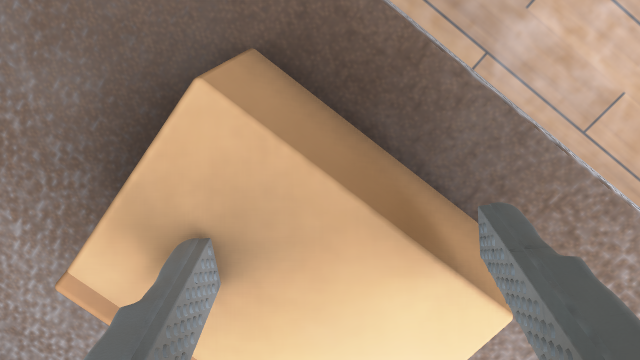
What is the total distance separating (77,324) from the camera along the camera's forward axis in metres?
0.274

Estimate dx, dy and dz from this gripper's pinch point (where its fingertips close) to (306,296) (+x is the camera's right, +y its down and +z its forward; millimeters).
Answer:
(-12, 16, 4)

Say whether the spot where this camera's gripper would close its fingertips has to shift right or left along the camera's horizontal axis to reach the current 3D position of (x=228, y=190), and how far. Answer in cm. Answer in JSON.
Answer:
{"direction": "left", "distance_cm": 3.5}

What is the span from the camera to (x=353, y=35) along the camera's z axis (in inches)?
8.24

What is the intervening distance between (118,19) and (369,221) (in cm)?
13.5

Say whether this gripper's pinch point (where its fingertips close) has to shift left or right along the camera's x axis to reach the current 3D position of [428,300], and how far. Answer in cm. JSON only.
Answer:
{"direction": "right", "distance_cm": 2.6}

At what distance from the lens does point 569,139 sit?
94.9cm

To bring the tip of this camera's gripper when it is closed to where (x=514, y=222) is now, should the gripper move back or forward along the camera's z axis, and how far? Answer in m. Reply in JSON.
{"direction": "back", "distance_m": 0.022}

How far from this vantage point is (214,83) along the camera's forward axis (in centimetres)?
15.5

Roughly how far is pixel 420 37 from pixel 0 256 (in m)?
0.223

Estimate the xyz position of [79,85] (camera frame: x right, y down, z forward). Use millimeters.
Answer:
(-102, -40, 229)

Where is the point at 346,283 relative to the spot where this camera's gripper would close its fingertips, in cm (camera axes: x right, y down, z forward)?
(0.0, 1.2, 0.1)

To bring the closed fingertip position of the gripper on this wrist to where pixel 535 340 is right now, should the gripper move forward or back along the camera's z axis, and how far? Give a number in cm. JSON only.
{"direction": "back", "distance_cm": 5.1}

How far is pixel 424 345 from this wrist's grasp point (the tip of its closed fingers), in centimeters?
4.2

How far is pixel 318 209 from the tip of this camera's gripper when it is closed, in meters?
0.016

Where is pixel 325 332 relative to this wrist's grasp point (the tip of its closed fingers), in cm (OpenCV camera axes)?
(-0.6, 2.9, 0.8)

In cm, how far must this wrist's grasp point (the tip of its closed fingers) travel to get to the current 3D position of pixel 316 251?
0.9

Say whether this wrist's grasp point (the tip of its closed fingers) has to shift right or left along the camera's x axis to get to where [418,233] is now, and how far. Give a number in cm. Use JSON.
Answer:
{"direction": "right", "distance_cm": 2.3}

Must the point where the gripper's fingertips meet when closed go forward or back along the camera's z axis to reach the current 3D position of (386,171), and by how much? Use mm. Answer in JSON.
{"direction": "forward", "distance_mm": 32}

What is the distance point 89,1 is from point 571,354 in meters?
0.208
